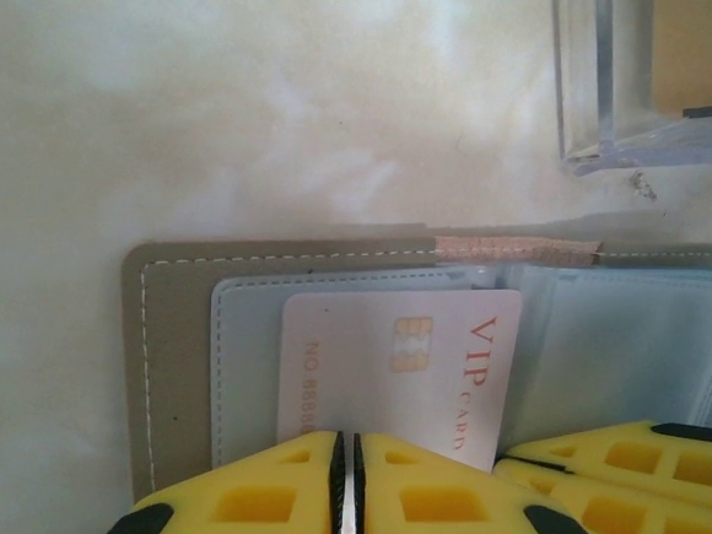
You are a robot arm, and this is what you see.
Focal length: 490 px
Which is the far one, the card holder at pixel (174, 349) or the spot at pixel (535, 50)? Answer: spot at pixel (535, 50)
The spot at pixel (174, 384) or the spot at pixel (500, 475), which one's closer? Answer: spot at pixel (174, 384)
For this image, determine the depth of the white credit card at pixel (389, 361). Measure in inches. Round it. Answer: 4
please estimate depth for the spot at pixel (226, 224)
Measure in inches. Round it. Answer: 3
How far away does the spot at pixel (221, 429) sit from the point where this was shot, in inches? Round it. Answer: 3
